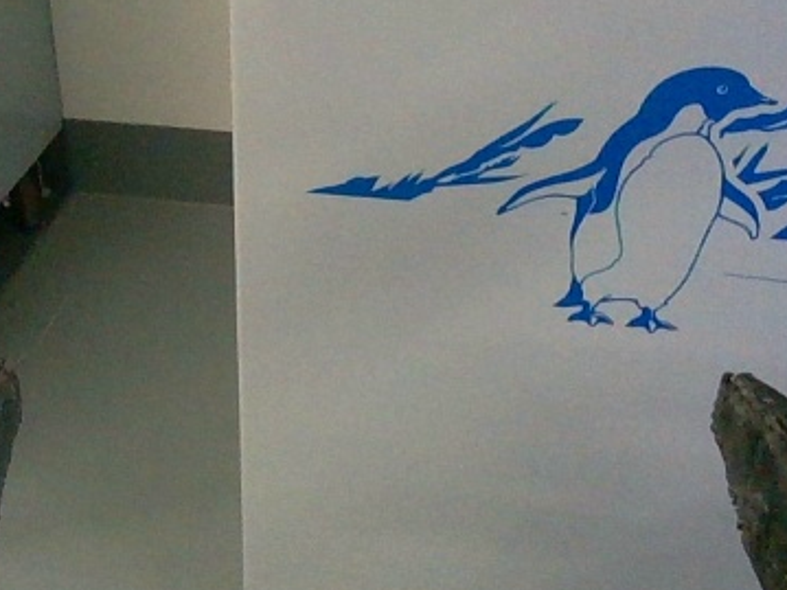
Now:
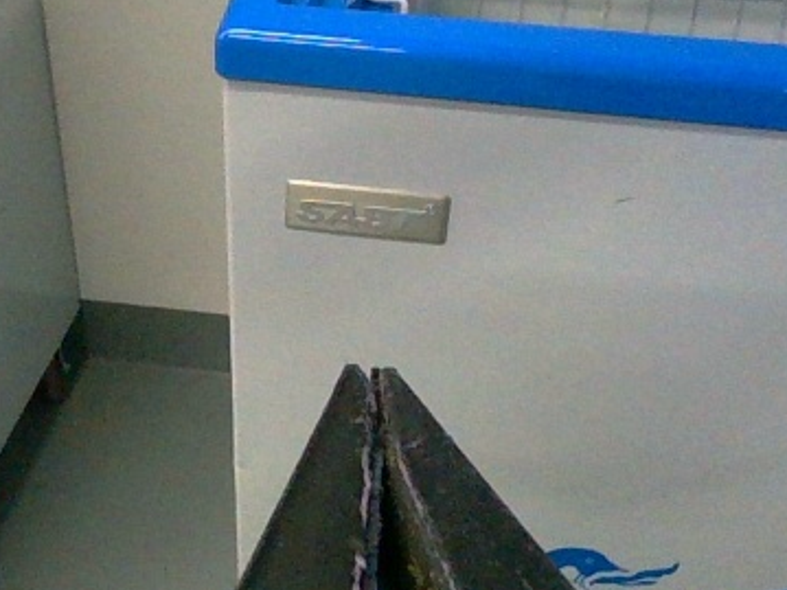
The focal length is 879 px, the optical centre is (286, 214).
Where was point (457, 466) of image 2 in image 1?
on the gripper
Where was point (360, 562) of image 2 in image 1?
on the gripper
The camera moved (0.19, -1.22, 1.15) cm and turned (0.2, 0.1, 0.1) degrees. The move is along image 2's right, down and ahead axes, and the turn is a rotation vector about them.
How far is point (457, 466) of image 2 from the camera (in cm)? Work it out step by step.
Match in image 1: it moves with the camera, so can't triangulate
Depth ≈ 8.1 cm
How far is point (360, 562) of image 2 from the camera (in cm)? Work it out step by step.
Match in image 1: it moves with the camera, so can't triangulate
Depth ≈ 6.9 cm
